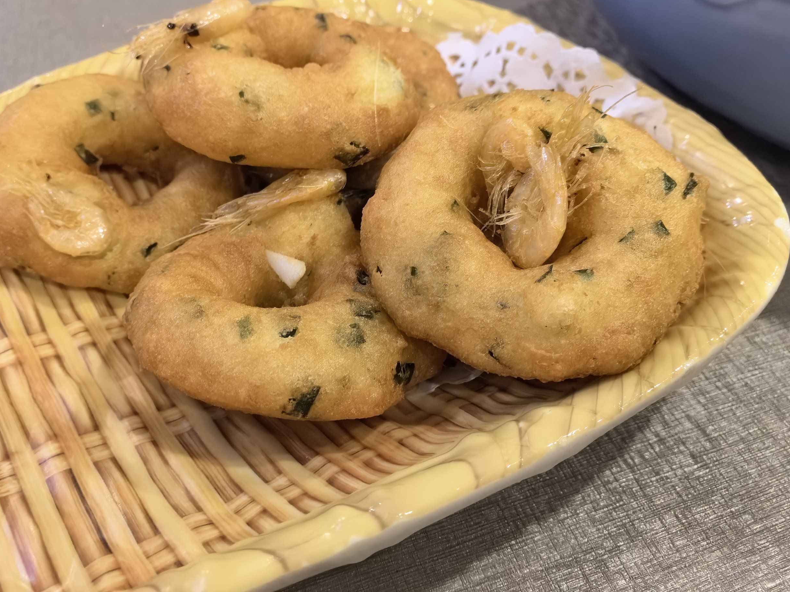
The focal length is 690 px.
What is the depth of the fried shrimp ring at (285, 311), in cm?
20.2
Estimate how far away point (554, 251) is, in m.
0.179
